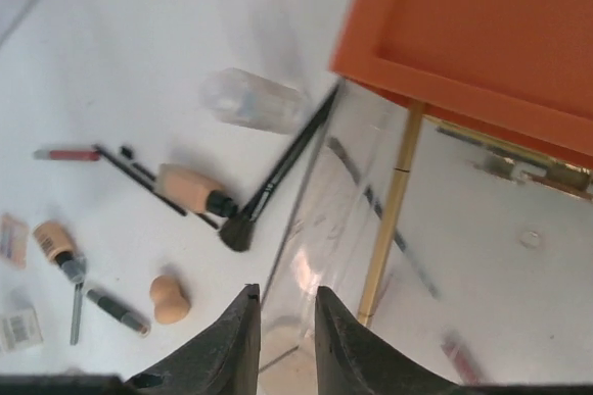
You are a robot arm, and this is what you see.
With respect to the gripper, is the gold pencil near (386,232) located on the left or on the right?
Right.
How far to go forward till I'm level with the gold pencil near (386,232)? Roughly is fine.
0.05 m.
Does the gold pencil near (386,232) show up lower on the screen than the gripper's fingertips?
No.
